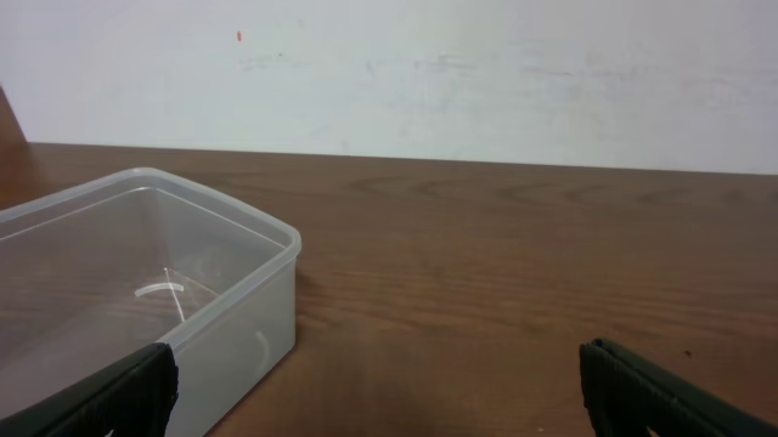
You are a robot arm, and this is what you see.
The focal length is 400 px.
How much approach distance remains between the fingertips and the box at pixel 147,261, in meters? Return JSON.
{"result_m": 0.229}

